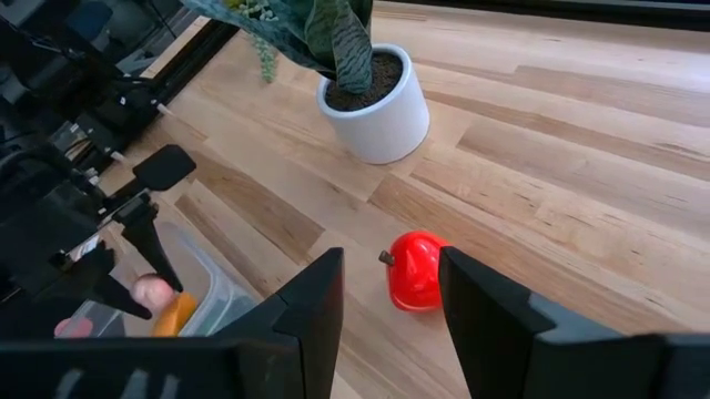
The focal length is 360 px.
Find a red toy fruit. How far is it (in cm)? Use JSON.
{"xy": [413, 272], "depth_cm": 24.7}
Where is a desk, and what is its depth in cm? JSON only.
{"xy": [555, 144], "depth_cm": 30.9}
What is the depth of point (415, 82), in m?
0.329
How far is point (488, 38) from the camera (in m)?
0.404
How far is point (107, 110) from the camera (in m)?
0.588
